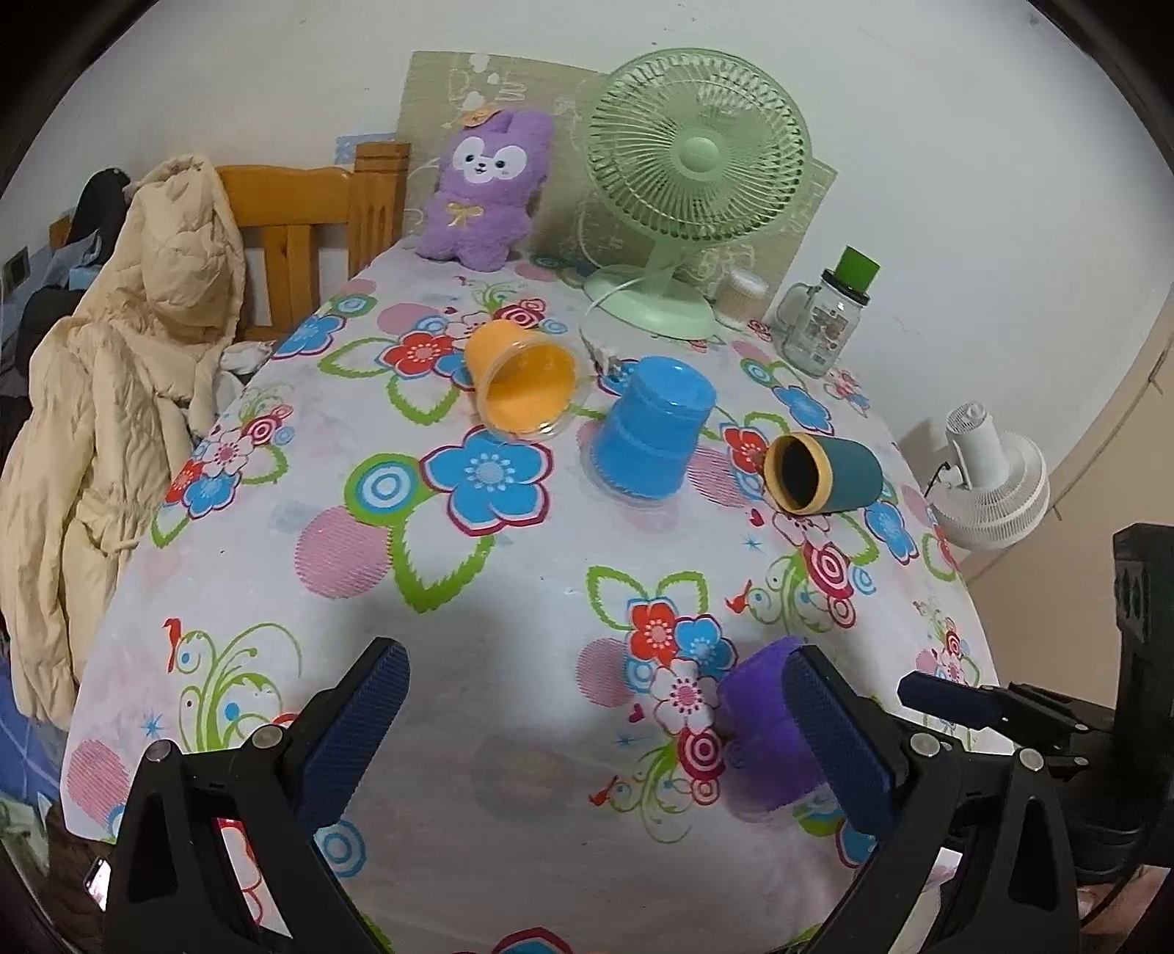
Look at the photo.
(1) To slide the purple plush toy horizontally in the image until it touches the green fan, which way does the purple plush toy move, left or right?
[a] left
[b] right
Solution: [b]
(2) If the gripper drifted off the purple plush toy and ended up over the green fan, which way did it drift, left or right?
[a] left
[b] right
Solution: [b]
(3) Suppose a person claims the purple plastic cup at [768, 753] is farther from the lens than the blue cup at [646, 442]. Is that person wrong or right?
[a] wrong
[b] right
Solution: [a]
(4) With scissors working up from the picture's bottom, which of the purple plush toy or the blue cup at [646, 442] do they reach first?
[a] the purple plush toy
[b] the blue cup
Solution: [b]
